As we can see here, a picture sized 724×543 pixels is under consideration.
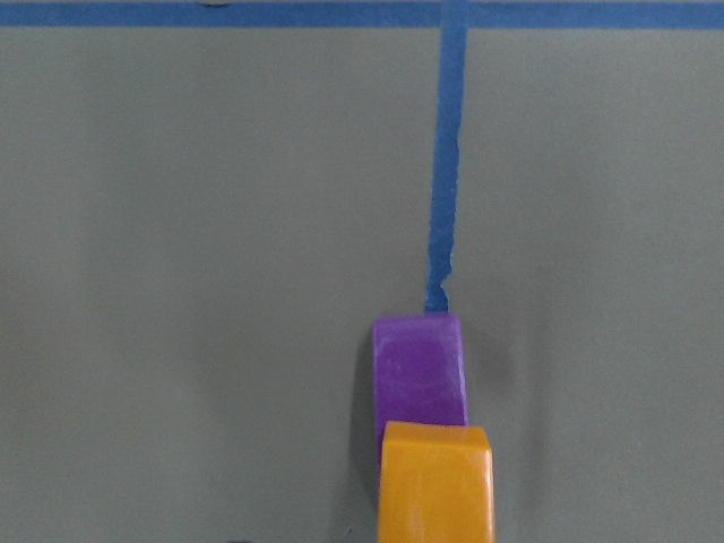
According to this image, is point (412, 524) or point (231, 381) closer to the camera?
point (412, 524)

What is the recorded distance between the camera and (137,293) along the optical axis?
22.0cm

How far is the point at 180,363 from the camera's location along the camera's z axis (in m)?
0.22

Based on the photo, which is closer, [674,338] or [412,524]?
[412,524]

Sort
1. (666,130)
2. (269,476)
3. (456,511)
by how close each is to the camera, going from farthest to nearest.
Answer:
1. (269,476)
2. (666,130)
3. (456,511)

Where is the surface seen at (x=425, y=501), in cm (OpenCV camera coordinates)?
(1.7, 6.3, 14.3)

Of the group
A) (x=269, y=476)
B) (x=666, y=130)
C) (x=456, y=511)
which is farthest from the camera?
(x=269, y=476)

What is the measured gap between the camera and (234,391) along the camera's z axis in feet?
0.71

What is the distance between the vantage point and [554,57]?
19.9 centimetres

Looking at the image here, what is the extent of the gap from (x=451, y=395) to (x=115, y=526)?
6.20 inches

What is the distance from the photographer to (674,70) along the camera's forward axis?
19.4 cm

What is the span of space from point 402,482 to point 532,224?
0.358 feet

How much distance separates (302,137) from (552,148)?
9.7cm

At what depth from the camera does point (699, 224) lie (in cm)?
19.4

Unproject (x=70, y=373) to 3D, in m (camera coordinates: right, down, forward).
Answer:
(-0.125, 0.045, 0.224)

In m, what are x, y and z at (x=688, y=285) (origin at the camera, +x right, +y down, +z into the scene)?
(0.122, 0.006, 0.195)

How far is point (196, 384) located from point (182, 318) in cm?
2.8

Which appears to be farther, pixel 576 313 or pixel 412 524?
pixel 576 313

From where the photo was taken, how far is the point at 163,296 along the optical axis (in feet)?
0.72

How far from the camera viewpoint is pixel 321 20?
0.682ft

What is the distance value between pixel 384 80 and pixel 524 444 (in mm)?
152

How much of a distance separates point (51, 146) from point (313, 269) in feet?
0.41

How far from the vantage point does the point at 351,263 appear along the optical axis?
8.24 inches
